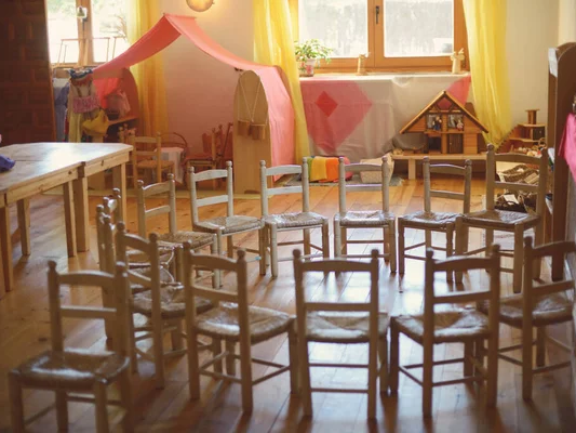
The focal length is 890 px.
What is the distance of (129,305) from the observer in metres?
3.76

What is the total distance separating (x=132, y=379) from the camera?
3.88 metres

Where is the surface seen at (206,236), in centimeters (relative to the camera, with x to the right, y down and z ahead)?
(-46, 11, 499)

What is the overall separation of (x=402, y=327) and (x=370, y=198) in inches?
169

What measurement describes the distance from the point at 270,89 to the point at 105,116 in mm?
1618

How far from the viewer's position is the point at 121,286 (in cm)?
322

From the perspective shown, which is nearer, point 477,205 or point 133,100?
point 477,205

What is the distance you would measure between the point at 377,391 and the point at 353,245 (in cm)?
250

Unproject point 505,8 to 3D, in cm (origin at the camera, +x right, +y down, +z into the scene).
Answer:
(206, -197, 839)

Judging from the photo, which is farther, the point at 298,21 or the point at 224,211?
the point at 298,21

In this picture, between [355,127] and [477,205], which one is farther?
[355,127]

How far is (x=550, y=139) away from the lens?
5286 mm

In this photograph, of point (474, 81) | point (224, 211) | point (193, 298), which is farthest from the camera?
point (474, 81)

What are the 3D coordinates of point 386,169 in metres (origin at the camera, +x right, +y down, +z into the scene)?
(0.59, -0.28, 5.34)

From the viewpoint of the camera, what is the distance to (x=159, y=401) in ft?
11.9

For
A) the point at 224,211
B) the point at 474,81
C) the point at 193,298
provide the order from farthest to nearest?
the point at 474,81 → the point at 224,211 → the point at 193,298

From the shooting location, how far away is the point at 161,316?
146 inches

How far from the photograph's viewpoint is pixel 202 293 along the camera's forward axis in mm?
3420

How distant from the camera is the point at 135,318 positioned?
4.74 meters

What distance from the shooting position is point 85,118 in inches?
328

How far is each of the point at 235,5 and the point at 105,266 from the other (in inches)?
222

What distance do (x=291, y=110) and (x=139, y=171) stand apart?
1.65m

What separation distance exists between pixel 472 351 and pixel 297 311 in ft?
2.88
